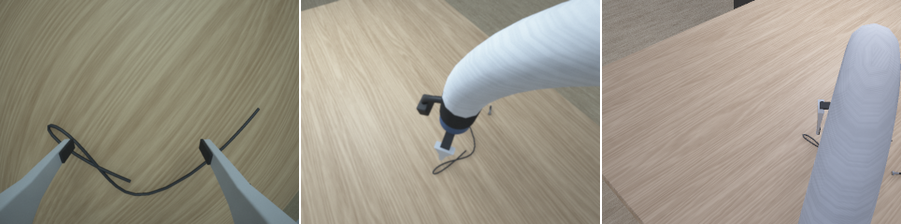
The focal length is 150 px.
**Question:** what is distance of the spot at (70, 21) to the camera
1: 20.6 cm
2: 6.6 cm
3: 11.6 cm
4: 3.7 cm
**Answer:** 3

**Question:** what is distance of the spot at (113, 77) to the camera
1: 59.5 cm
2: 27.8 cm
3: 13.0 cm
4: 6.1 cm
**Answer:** 3

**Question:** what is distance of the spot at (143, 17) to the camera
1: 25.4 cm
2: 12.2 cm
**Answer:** 2

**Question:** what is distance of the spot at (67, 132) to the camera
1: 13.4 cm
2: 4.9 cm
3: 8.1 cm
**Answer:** 1

